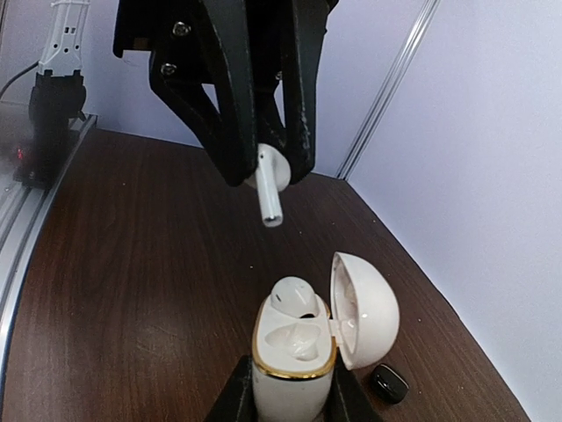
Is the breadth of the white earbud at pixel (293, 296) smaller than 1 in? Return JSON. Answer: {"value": true}
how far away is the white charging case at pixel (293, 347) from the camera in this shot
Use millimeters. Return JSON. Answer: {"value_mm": 73}
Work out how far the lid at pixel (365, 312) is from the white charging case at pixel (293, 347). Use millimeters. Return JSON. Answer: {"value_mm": 22}
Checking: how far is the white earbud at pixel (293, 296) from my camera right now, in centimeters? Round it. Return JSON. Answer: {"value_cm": 9}
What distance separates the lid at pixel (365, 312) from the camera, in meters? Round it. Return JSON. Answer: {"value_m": 0.08}
